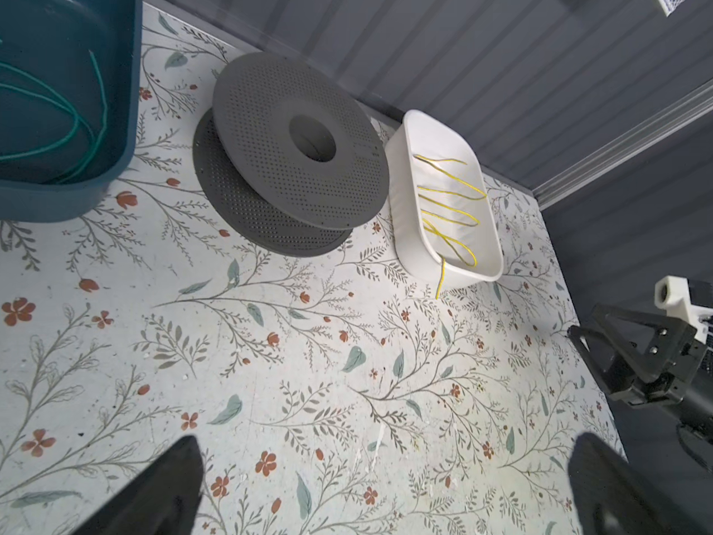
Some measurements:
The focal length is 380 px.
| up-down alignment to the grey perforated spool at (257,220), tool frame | 2.7 inches down. |
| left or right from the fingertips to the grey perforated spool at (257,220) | Left. |
